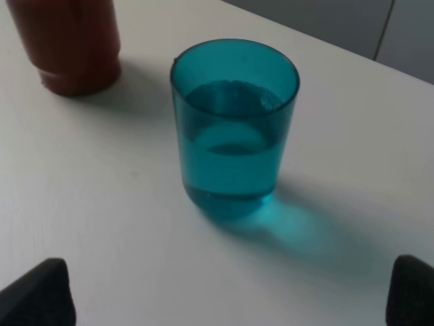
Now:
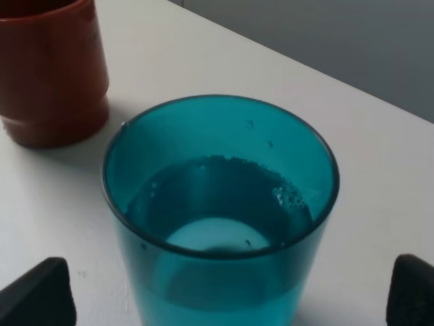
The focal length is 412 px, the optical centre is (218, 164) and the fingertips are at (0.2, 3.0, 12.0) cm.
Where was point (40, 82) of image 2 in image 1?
[76, 43]
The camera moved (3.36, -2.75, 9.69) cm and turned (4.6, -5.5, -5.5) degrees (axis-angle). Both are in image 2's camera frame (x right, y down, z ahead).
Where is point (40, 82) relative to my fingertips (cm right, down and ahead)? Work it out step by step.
In image 1: (76, 43)
Lens distortion: small
With the camera's turn undone = (76, 43) rotated by (-4.6, 5.5, 5.5) degrees = (131, 70)
Disparity in x = 131 - 40 = 91 px
Pixels from centre = 131 - 218 = -87 px
Depth = (focal length × move right - pixels from centre × move ahead) / disparity = (412 × 3.36 - (-87) × 9.69) / 91 = (1384.32 - (-843.03)) / 91 = 2227.35 / 91 = 24.5 cm
Right of the camera ≈ -10.4 cm
Down from the camera ≈ -4.8 cm
From the fingertips = (right, down, depth) - fingertips = (-10.4, -4.8, 24.5) - (0.2, 3.0, 12.0) = (-10.6, -7.8, 12.5) cm
Between the fingers? no
